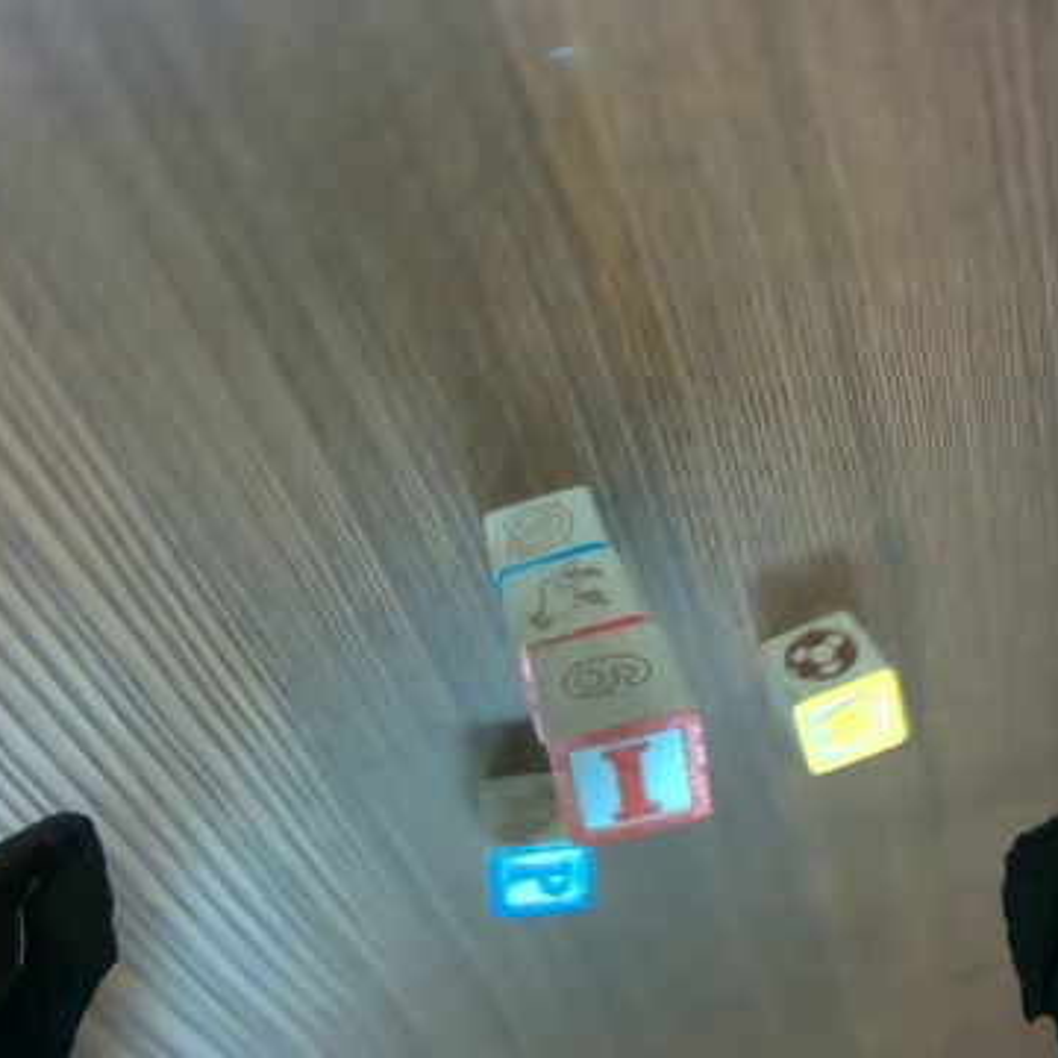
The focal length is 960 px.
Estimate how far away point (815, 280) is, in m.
0.238
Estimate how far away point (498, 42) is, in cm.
20.2
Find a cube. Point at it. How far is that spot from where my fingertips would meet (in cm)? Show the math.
Where the fingertips would meet: pixel (567, 869), depth ≈ 9.5 cm
Cube: pixel (824, 665), depth ≈ 27.4 cm
Ahead = object depth − fingertip depth = 27.4 − 9.5 = 17.9 cm
Right of the fingertips ≈ 7.2 cm
Down from the fingertips ≈ 0.5 cm
Distance = √(ahead² + right² + down²) = √(17.9² + 7.2² + 0.5²) = 19.3 cm
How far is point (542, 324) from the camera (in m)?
0.233
